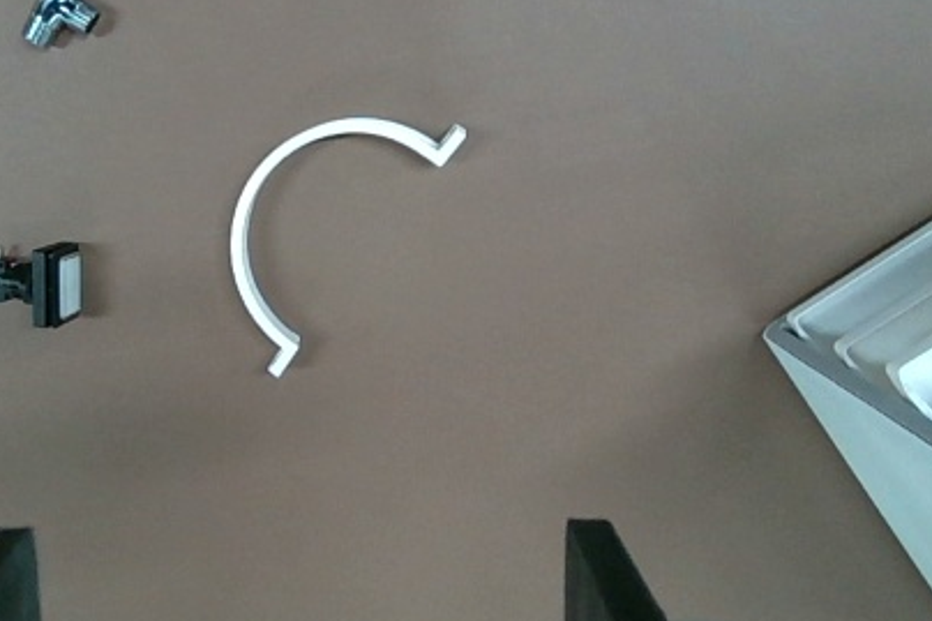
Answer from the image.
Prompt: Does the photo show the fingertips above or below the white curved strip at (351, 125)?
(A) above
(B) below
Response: B

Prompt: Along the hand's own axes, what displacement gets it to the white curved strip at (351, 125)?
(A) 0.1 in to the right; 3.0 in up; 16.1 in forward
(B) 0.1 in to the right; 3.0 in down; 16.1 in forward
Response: A

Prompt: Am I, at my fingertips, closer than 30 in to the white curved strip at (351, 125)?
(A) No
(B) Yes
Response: B

